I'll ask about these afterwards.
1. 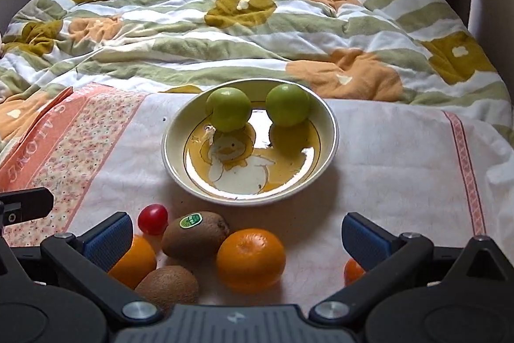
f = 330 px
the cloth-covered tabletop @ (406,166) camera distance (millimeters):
338
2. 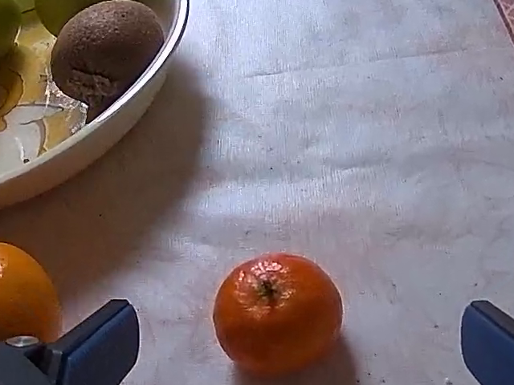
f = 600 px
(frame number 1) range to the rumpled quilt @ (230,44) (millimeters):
907
